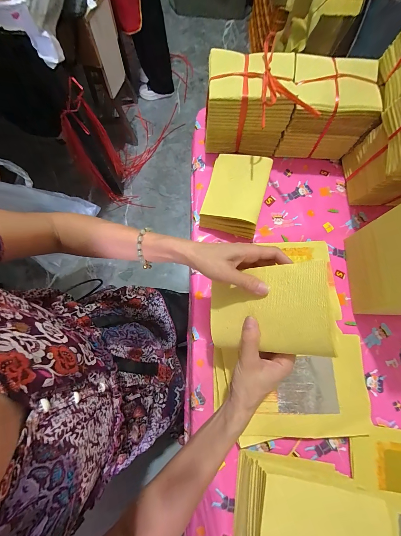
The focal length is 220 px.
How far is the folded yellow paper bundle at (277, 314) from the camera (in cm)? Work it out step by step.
Edges: (210, 319), (337, 319)
Physical size ≈ 16.6 cm
Size in pixels = 337 − 210 = 127 px
Distance from the camera = focal length × physical size ÷ size in pixels = 220 × 16.6 ÷ 127 = 28.8 cm
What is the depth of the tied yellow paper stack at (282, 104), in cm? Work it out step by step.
Edges: (207, 101), (382, 110)
Physical size ≈ 37.7 cm
Size in pixels = √((382 − 207)² + (110 − 101)²) = 175 px
Distance from the camera = focal length × physical size ÷ size in pixels = 220 × 37.7 ÷ 175 = 47.4 cm
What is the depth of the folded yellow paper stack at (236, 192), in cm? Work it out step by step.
Edges: (246, 155), (225, 233)
Physical size ≈ 17.2 cm
Size in pixels = √((246 − 225)² + (233 − 155)²) = 81 px
Distance from the camera = focal length × physical size ÷ size in pixels = 220 × 17.2 ÷ 81 = 46.7 cm
